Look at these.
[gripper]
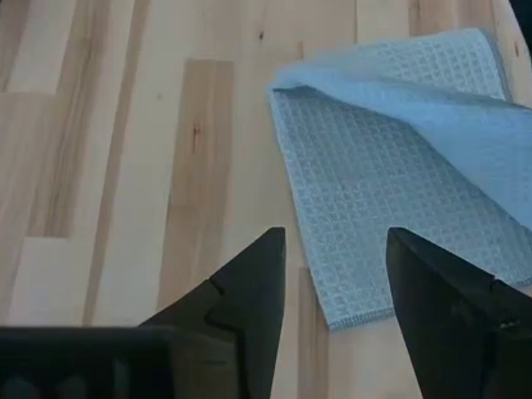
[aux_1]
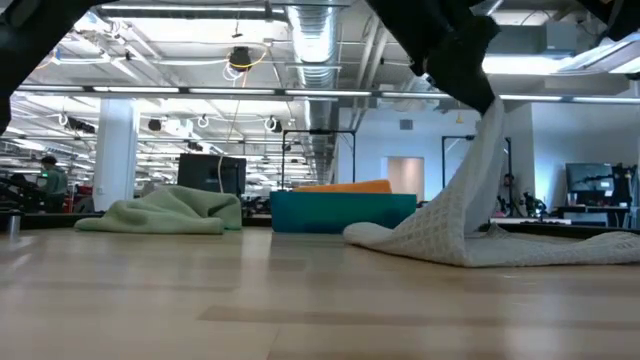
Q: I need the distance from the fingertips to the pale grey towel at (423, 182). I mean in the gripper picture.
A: 209 millimeters.
